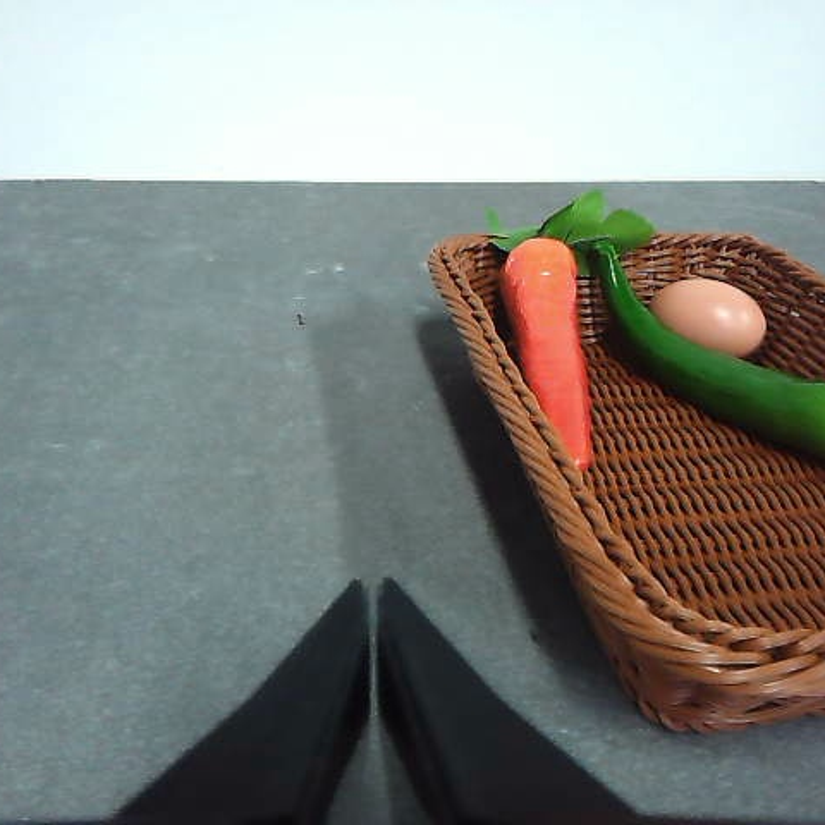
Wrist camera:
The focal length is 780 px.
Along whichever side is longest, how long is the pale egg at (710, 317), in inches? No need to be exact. 2 inches.
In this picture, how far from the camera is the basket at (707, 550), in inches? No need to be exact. Around 12 inches.
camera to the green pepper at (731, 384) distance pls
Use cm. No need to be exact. It's 36 centimetres away.
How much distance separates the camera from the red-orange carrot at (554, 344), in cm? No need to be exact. Estimated at 36 centimetres.
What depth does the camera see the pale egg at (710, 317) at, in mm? 401 millimetres, roughly.
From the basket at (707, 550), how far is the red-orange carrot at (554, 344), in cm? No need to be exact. They're about 11 centimetres apart.
